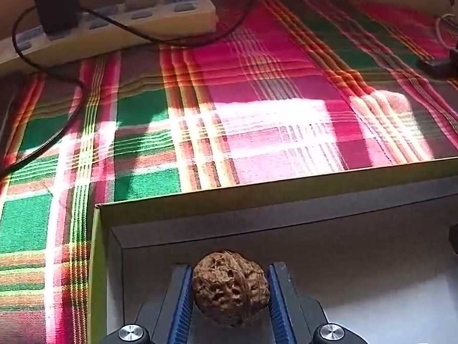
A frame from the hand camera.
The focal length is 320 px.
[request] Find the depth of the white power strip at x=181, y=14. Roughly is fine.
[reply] Its depth is about 10 inches.
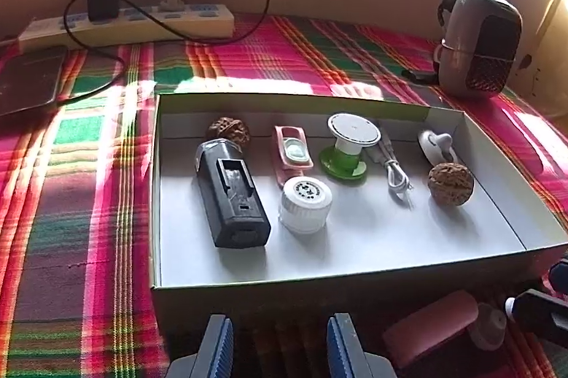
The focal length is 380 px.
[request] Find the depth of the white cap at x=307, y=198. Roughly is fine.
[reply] Its depth is about 8 inches.
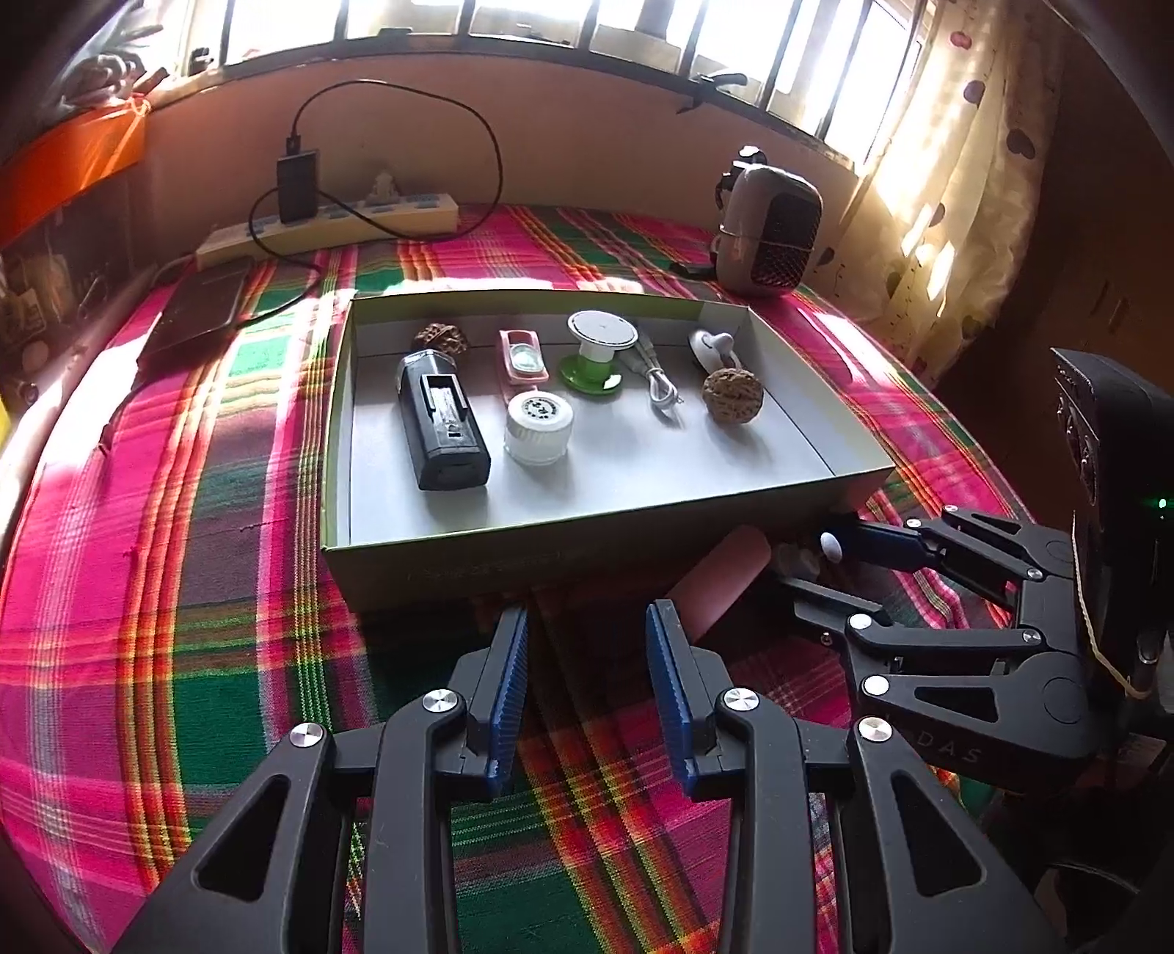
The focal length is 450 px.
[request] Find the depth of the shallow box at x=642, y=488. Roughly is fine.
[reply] Its depth is about 7 inches.
